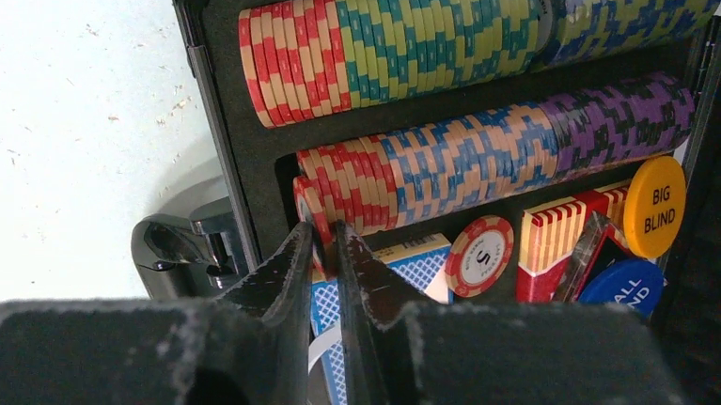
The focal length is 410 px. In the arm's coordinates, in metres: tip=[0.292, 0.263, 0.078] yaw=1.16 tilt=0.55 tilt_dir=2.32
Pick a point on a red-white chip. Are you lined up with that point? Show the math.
Red-white chip: pixel (478, 258)
Spot straight below the gripper: (324, 227)
Gap right in the picture ≈ 0.073 m
Gap up in the picture ≈ -0.027 m
Picture right, in the arm's axes = (cos(yaw), sin(yaw)) = (cos(1.16), sin(1.16)) = (0.399, 0.917)
Picture up, in the arm's axes = (-sin(yaw), cos(yaw)) = (-0.917, 0.399)
Move = gap right × picture right + gap up × picture up = 0.073 × (0.399, 0.917) + (-0.027) × (-0.917, 0.399) = (0.054, 0.056) m
Goal = tip + move = (0.292, 0.263) + (0.054, 0.056) = (0.346, 0.319) m
Length of the move = √(0.054² + 0.056²) = 0.078 m
Lined up (within 0.02 m)? 0.078 ≥ 0.02, so no
